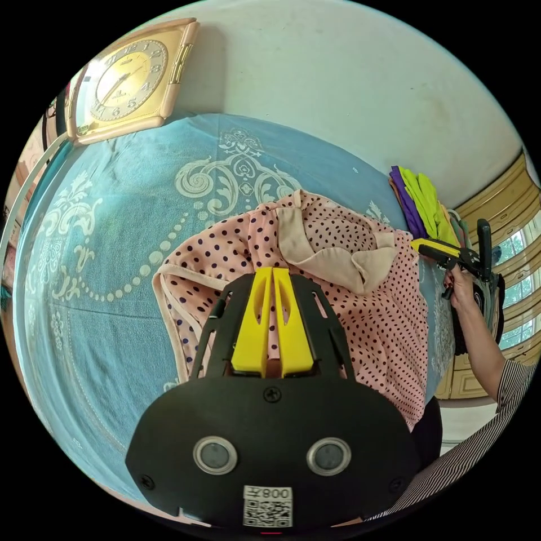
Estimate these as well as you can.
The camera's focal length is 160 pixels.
- So is the surface at [405, 222] further from the camera than 800 mm, would you say? Reply YES or NO.
- NO
- So is the surface at [395, 203] further from the camera than 1000 mm, would you say? Reply YES or NO.
- NO
- So is the surface at [224, 177] further from the camera than 150 mm, would you say? Reply YES or NO.
- YES
- So is the surface at [385, 163] further from the camera than 1000 mm, would you say? Reply YES or NO.
- NO
- So is the surface at [371, 225] further from the camera than 200 mm, would you say? Reply YES or NO.
- YES
- So is the surface at [190, 332] further from the camera than 70 mm, would you say? Reply YES or NO.
- YES
